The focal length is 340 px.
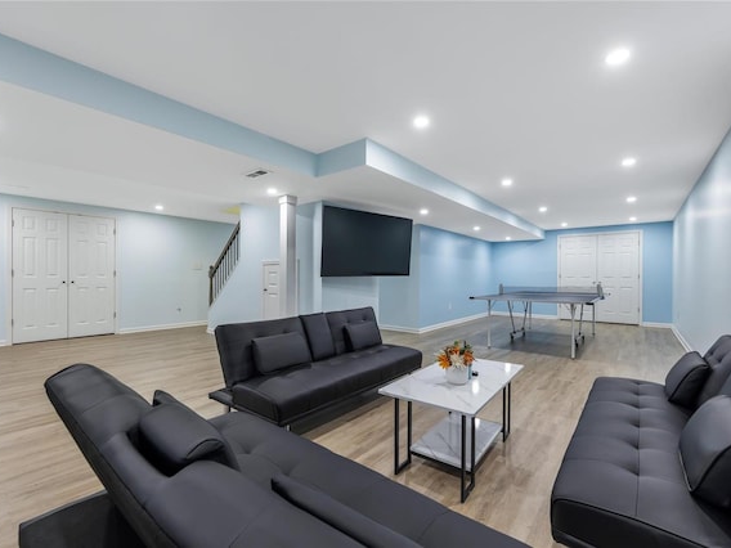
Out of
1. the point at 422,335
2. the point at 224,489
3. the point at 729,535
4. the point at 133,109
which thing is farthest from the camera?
the point at 422,335

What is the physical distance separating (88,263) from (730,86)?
8917 millimetres

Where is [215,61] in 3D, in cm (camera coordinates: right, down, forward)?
(-95, -136, 219)

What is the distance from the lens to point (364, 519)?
2.70 feet

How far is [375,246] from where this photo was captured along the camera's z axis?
5.36 meters

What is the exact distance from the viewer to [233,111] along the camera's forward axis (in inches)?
112

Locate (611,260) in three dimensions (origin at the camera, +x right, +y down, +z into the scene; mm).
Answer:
(6114, -341, 8332)

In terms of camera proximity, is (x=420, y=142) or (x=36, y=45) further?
(x=420, y=142)

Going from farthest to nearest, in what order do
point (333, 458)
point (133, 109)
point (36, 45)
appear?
point (133, 109), point (36, 45), point (333, 458)

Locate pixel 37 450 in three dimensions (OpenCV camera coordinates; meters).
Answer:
(-2.33, 1.26, 2.48)

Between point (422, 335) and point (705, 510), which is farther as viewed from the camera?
point (422, 335)

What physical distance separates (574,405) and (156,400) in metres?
3.39

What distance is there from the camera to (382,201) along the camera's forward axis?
491cm

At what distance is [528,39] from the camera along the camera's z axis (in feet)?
6.30

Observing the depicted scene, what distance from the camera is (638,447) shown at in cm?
157

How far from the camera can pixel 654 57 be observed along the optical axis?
6.74ft

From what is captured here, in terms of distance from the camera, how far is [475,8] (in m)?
1.71

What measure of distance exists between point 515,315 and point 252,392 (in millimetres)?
8645

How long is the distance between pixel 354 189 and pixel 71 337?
19.9 ft

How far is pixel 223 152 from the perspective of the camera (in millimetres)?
3072

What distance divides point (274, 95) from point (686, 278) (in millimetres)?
6405

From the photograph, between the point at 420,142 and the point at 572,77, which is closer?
the point at 572,77

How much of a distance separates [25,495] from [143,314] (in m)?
5.89
